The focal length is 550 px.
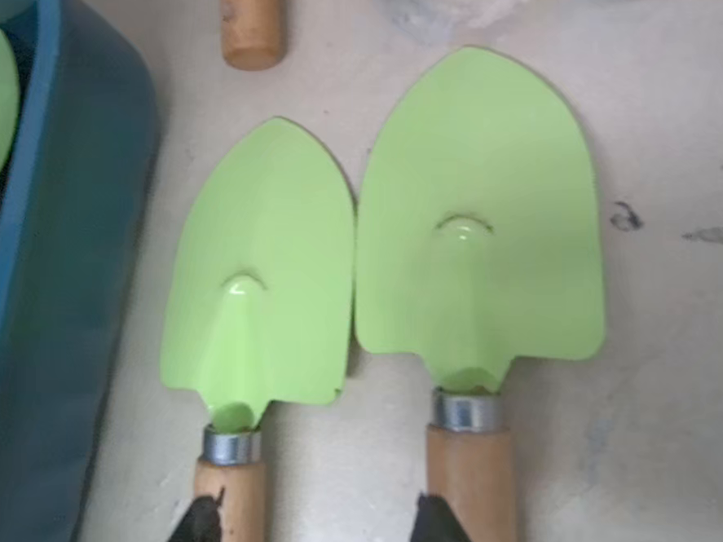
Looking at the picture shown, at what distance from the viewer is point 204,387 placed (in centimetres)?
18.3

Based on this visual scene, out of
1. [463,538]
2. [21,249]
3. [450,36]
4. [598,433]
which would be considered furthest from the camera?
[450,36]

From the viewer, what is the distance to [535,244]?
0.16m

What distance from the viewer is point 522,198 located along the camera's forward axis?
16.9cm

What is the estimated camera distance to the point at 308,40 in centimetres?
20.3

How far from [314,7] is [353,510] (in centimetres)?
16.7

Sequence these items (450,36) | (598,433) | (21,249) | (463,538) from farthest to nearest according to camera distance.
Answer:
(450,36), (598,433), (21,249), (463,538)

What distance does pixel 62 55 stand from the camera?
0.477 feet

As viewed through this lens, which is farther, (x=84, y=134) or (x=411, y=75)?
(x=411, y=75)

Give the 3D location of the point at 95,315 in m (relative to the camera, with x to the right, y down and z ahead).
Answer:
(-0.096, 0.014, 0.191)

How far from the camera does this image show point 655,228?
6.44 inches

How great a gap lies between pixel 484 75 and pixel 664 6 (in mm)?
54

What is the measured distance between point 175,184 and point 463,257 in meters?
0.12

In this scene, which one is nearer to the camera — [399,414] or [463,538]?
[463,538]

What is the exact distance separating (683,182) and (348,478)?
0.13m

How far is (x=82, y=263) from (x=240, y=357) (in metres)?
0.06

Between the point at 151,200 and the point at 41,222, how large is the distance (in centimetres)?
6.8

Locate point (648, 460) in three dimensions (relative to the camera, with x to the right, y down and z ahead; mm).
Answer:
(77, 47, 160)

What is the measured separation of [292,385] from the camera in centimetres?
17.8

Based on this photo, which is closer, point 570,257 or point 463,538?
point 463,538

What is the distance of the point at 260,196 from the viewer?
19.6 cm

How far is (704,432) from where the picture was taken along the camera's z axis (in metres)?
0.16

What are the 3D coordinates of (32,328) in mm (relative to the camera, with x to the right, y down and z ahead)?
(-98, 16, 157)
